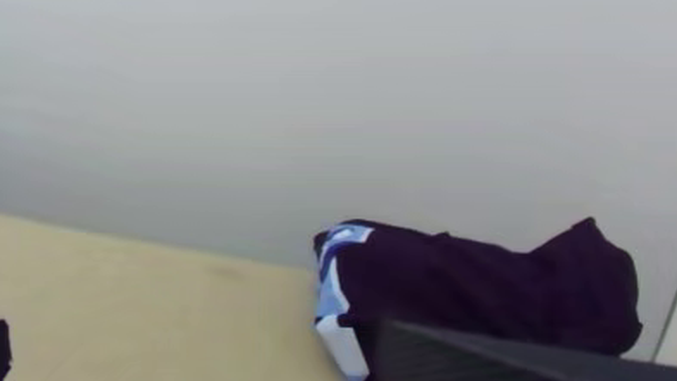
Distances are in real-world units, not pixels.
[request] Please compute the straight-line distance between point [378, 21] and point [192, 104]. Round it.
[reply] approx 23 cm
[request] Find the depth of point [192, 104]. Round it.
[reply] Somewhere near 65 cm.
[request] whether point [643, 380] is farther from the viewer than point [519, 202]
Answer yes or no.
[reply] no
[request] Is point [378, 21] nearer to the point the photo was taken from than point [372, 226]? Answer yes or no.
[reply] no
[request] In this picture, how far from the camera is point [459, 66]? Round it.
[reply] Looks like 66 cm.
